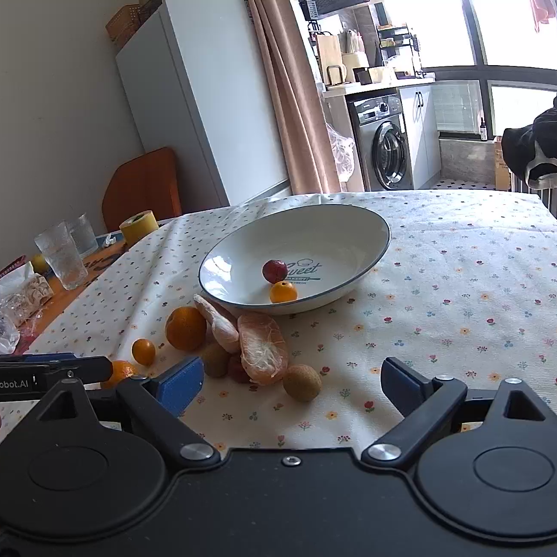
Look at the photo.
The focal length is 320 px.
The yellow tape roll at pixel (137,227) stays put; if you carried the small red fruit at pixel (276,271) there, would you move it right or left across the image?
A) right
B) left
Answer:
B
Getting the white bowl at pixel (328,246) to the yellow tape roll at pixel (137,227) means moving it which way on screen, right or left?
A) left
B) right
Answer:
A
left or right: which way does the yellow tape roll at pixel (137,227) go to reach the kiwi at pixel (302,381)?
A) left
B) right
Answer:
B
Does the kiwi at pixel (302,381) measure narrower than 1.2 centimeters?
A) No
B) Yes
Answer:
A
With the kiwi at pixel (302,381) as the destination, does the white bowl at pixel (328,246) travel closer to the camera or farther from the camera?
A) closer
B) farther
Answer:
A
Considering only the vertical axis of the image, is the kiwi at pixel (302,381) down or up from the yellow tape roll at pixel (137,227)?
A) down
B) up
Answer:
A
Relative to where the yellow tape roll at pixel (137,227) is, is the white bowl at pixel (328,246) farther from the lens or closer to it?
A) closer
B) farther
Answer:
A
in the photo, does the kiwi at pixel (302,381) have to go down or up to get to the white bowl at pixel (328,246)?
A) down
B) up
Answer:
B
